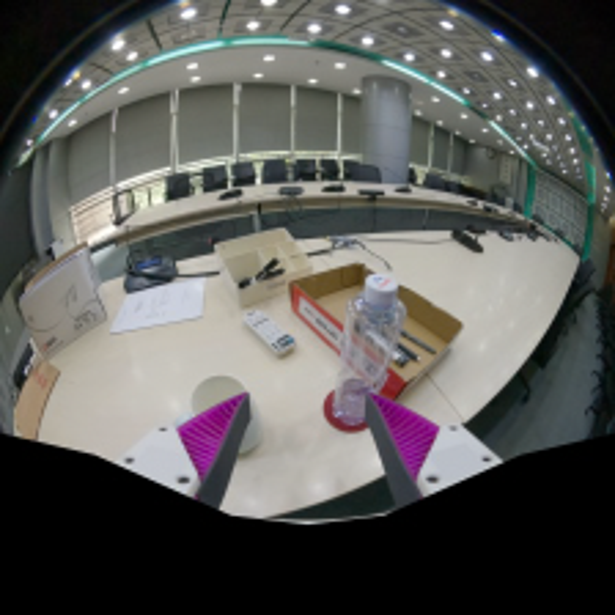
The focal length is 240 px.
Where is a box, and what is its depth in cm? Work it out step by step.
Position in the image: (245, 256)
Endpoints: (227, 277), (298, 248)
Size in pixels = sqrt((298 - 227)**2 + (277 - 248)**2) = 77 px
Real size ~ 21.7 cm
Distance = focal length * real size / size in pixels = 240 * 21.7 / 77 = 67.6 cm
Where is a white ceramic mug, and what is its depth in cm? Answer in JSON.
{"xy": [212, 391], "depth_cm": 27.5}
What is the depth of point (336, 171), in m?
5.484
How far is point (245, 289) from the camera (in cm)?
55.0
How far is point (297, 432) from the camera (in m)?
0.330
